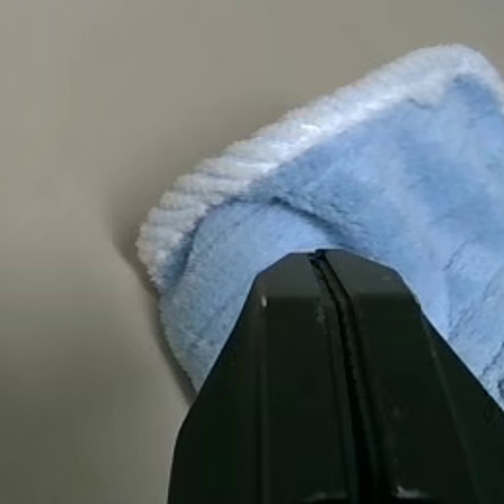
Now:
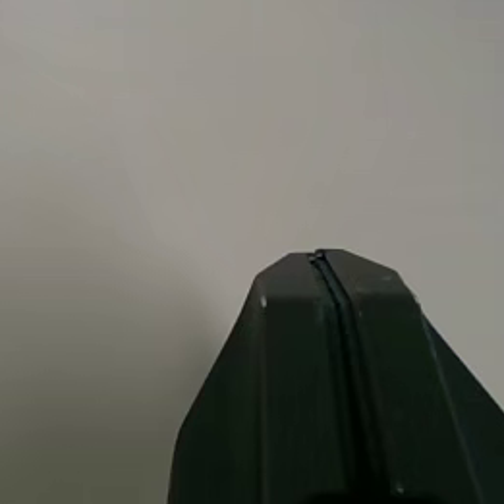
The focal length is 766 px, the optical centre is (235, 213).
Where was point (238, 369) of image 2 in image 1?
on the gripper
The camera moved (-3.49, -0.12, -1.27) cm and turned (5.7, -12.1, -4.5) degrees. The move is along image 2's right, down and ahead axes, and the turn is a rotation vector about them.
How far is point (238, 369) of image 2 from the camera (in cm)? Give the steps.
Same point in image 1: it moves with the camera, so can't triangulate
Estimated depth ≈ 7.2 cm
